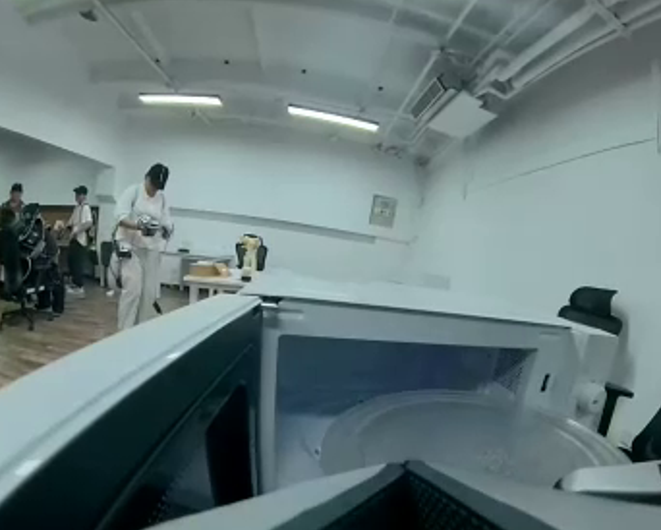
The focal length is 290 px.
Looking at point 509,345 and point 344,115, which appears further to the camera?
point 344,115

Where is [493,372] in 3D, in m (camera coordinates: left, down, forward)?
(-0.218, 0.140, 0.333)

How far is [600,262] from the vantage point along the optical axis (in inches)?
58.51

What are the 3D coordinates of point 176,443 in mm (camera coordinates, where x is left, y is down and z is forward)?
(58, 61, 90)

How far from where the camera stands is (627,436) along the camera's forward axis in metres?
0.934

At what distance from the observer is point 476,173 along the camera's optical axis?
3.486 meters

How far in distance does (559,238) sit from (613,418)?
144.0 cm

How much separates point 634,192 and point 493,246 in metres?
1.615

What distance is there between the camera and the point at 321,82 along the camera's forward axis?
4070mm

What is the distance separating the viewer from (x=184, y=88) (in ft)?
14.044

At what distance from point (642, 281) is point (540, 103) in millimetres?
2146

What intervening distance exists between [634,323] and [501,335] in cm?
182.9

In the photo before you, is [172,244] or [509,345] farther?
[172,244]

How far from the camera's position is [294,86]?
4.254m

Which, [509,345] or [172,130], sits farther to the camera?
[172,130]

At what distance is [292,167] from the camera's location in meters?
5.265

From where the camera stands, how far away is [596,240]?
1.552m
